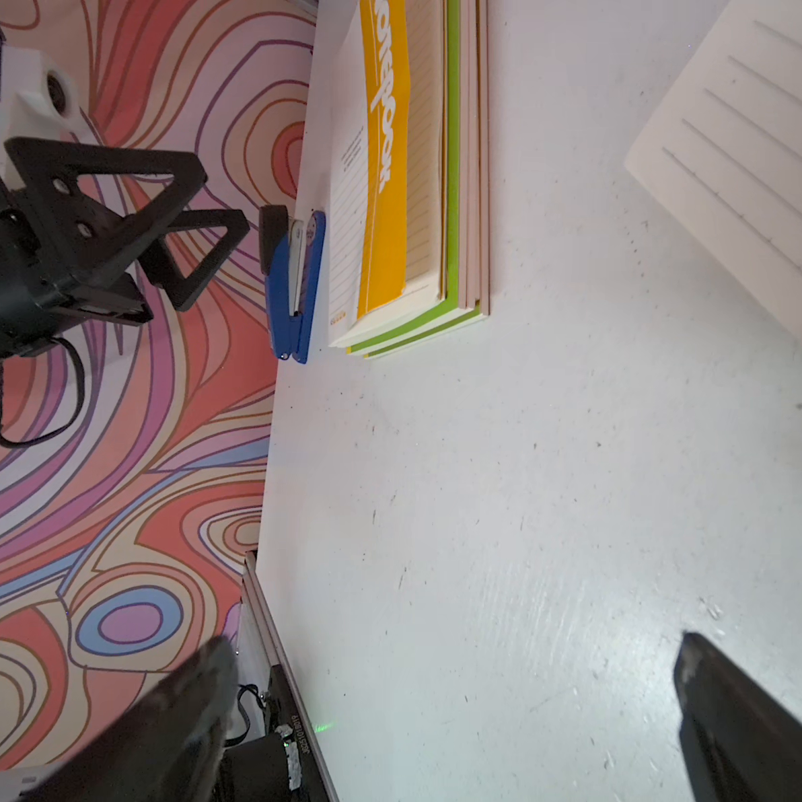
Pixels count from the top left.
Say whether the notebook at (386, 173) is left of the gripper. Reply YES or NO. YES.
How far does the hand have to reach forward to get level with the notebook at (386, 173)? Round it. Roughly 25 centimeters.
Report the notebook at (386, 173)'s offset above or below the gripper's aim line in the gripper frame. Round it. Up 8 centimeters.
